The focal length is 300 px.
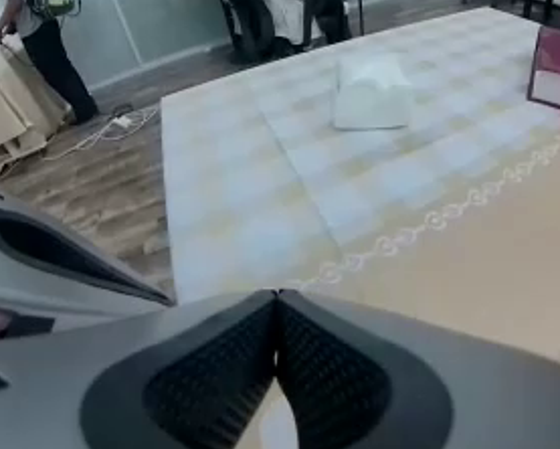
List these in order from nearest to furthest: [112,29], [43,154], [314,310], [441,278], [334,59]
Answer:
[314,310] < [441,278] < [334,59] < [43,154] < [112,29]

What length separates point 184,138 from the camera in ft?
1.280

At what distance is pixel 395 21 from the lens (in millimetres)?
2386

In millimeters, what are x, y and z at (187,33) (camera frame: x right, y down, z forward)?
(-953, -1851, 2551)

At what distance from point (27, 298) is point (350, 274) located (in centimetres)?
20.2

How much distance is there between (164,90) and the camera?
2.278m

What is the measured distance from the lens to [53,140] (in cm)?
210.1

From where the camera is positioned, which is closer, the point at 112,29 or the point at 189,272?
the point at 189,272

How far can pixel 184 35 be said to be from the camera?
8.382 feet

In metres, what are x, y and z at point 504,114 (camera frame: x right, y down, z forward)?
(0.278, -0.121, 0.305)

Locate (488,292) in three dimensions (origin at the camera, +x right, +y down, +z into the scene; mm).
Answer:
(150, 56, 202)

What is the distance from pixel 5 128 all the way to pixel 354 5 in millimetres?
3260

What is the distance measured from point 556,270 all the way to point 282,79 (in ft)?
1.408

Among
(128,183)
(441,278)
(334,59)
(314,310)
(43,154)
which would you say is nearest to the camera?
(314,310)

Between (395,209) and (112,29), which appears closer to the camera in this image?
(395,209)

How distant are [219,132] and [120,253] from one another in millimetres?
1127

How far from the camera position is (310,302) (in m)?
0.106

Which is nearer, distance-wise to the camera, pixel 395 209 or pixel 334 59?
pixel 395 209

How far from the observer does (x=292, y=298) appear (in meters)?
0.109

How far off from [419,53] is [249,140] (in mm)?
338

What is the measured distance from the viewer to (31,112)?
5.986 feet

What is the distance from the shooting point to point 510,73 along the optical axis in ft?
1.154

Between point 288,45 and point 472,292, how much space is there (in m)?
1.679
